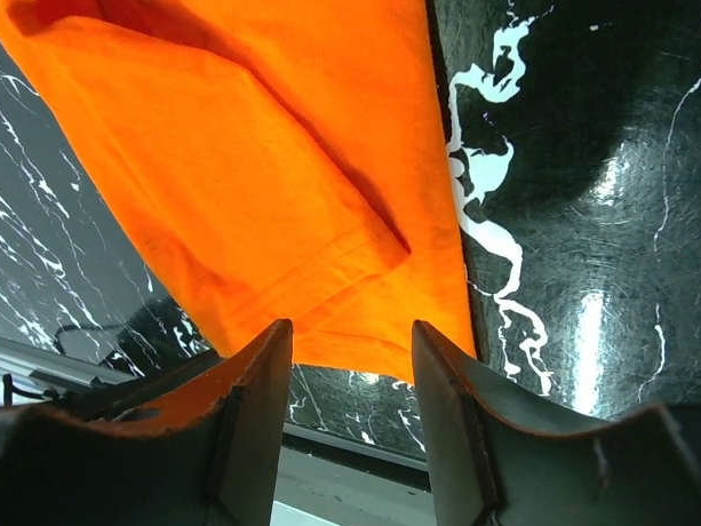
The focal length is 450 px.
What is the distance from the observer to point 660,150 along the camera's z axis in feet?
0.404

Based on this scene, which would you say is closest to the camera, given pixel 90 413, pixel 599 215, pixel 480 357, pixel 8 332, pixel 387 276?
pixel 599 215

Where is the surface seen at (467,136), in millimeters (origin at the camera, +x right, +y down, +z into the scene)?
(38, -41, 145)

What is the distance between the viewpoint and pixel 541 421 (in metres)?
0.068

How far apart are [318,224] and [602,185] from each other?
0.331 feet

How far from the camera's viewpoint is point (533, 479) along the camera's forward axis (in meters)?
0.052

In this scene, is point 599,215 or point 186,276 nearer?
point 599,215

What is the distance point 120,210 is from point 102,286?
12.3cm

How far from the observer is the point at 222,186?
0.631 feet

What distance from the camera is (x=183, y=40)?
15.4 cm

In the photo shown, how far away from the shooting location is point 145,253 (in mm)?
241

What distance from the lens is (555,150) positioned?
135mm

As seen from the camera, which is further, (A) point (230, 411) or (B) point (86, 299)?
(B) point (86, 299)

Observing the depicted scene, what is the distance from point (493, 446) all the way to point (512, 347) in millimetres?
137

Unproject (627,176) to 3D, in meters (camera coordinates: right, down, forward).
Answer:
(0.082, -0.026, 0.131)

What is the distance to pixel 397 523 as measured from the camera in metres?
0.356

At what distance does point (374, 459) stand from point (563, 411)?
0.270 m

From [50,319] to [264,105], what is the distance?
37.9cm

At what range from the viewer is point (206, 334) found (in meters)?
0.264

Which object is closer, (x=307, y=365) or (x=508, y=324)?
(x=508, y=324)

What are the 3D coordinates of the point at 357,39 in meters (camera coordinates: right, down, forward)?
(0.002, -0.065, 0.130)

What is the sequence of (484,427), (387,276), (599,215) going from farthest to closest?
(387,276)
(599,215)
(484,427)

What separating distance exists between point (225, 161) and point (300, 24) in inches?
2.63
